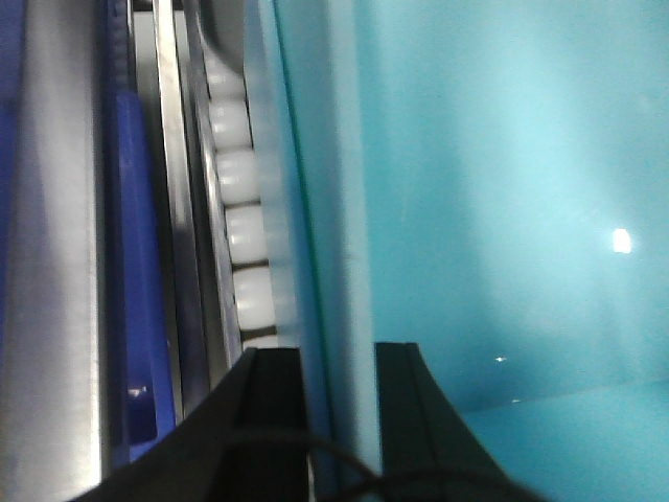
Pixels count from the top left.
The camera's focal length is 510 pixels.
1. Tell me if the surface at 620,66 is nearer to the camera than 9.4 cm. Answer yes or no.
no
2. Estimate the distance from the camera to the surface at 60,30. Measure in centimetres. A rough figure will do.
25 cm
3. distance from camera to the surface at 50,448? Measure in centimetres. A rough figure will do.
18 cm
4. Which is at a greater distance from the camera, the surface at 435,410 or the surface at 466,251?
the surface at 466,251
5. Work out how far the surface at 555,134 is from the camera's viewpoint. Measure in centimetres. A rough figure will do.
21 cm
